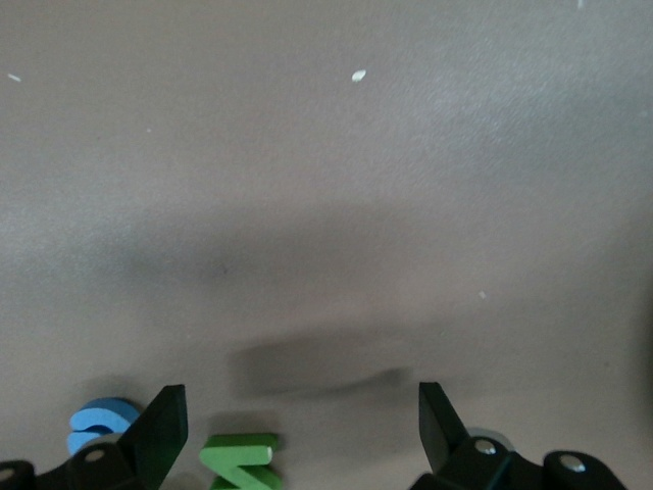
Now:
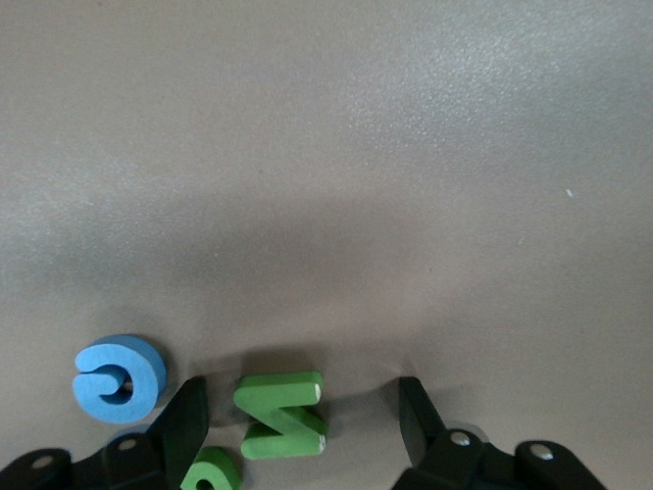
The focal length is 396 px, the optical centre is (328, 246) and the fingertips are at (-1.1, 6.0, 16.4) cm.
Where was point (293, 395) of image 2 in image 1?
[249, 455]
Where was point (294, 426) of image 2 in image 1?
[250, 481]
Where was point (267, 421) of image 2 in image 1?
[228, 476]
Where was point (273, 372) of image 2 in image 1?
[235, 433]
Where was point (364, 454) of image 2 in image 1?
out of view
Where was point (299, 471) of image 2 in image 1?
out of view
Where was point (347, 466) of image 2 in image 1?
out of view
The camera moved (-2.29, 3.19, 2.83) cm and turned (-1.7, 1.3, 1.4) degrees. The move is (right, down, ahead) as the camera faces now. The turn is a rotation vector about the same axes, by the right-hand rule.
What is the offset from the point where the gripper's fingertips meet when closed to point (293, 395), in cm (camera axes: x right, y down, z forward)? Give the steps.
Same point in image 1: (249, 455)
Lens distortion: small
Corrected for the turn = (249, 455) rotated by (1.7, -1.3, -1.4) degrees = (246, 443)
Parallax in y = 443 − 395 = 48 px
Pixels from centre = 443 − 246 = 197 px
Depth = (focal length × move down − pixels from centre × move ahead) / parallax = (396 × 3.19 − 197 × 2.83) / 48 = (1263.24 − 557.51) / 48 = 705.73 / 48 = 14.7 cm
Right of the camera = (x − centre x) × depth / focal length = (293 − 328) × 14.7 / 396 = -1.3 cm
Down from the camera = (y − centre y) × depth / focal length = (395 − 246) × 14.7 / 396 = 5.5 cm
Offset = (right, down, depth) − fingertips = (-1.3, 5.5, 14.7) − (-1.1, 6.0, 16.4) = (-0.2, -0.5, -1.7) cm
Between the fingers? yes
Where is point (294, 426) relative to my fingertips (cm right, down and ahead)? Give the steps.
Same point in image 1: (250, 481)
Lens distortion: small
Corrected for the turn = (250, 481) rotated by (1.7, -1.3, -1.4) degrees = (248, 468)
Parallax in x = 248 − 294 = -46 px
Pixels from centre = 248 − 328 = -80 px
Depth = (focal length × move right − pixels from centre × move ahead) / parallax = (396 × (-2.29) − (-80) × 2.83) / (-46) = (-906.84 − (-226.4)) / (-46) = -680.44 / (-46) = 14.8 cm
Right of the camera = (x − centre x) × depth / focal length = (294 − 328) × 14.8 / 396 = -1.3 cm
Down from the camera = (y − centre y) × depth / focal length = (426 − 246) × 14.8 / 396 = 6.7 cm
Offset = (right, down, depth) − fingertips = (-1.3, 6.7, 14.8) − (-1.1, 6.0, 16.4) = (-0.2, 0.7, -1.6) cm
Between the fingers? yes
